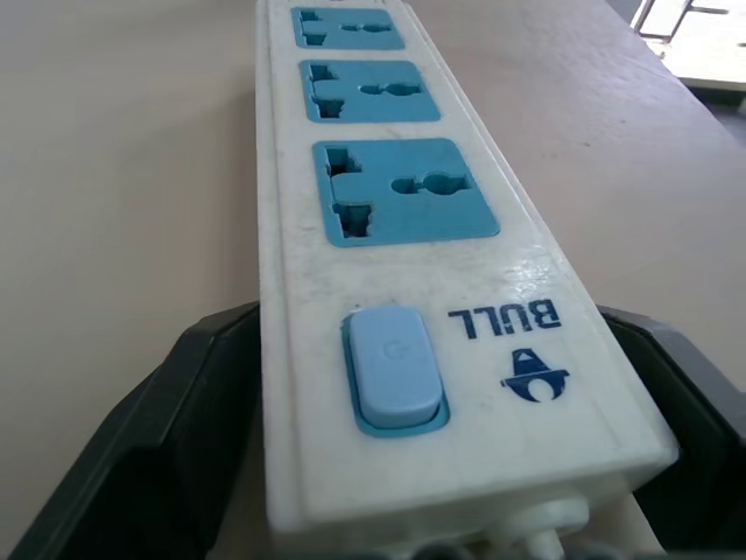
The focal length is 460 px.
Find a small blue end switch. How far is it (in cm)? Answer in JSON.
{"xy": [400, 387], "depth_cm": 6.2}
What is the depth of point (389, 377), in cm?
6.3
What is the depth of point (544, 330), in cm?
7.3
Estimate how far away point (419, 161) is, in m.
0.099
